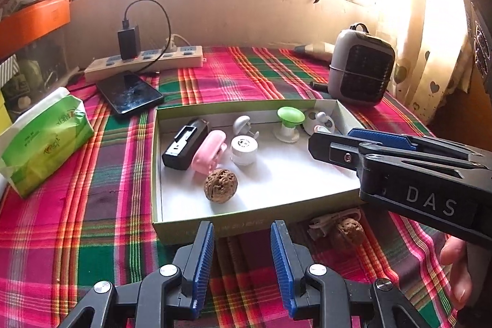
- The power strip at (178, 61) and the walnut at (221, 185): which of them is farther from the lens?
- the power strip
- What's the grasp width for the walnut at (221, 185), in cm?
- 3 cm
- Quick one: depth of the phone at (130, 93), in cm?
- 31 cm
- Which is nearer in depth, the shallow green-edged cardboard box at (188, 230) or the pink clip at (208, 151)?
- the shallow green-edged cardboard box
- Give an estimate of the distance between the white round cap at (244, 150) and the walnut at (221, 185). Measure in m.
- 0.05 m
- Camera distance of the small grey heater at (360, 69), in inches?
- 12 in
